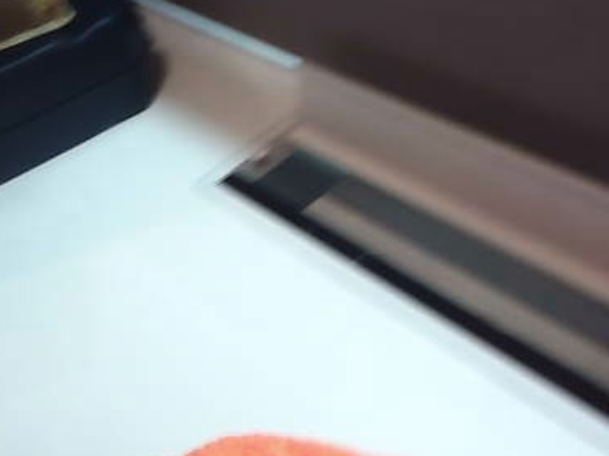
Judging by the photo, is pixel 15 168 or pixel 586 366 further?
pixel 15 168

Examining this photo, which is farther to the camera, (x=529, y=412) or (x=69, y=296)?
(x=69, y=296)

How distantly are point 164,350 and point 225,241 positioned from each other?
0.096 meters

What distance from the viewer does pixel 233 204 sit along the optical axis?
54.5cm

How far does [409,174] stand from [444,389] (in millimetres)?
180

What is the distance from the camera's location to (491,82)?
19.64 inches

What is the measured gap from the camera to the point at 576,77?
1.472ft

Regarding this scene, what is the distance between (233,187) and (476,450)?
10.30 inches

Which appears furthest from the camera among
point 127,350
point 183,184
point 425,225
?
point 183,184

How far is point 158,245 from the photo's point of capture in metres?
0.522

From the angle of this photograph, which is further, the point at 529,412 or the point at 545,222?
the point at 545,222

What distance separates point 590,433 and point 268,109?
354 mm

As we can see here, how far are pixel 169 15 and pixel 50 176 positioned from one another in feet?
0.795

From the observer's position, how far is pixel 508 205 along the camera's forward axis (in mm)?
494

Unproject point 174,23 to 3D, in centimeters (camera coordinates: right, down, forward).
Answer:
(-12.9, -20.3, 73.9)

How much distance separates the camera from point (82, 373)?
17.74 inches

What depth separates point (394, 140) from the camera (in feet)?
1.763

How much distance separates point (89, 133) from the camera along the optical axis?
61.3cm

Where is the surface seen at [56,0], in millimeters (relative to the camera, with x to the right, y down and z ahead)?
(-186, -171, 553)

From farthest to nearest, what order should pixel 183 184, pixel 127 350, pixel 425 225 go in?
1. pixel 183 184
2. pixel 425 225
3. pixel 127 350

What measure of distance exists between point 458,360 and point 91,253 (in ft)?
0.864

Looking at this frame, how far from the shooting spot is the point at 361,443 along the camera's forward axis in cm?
39.9

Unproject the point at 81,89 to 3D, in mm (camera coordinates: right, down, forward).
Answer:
(-176, -110, 581)
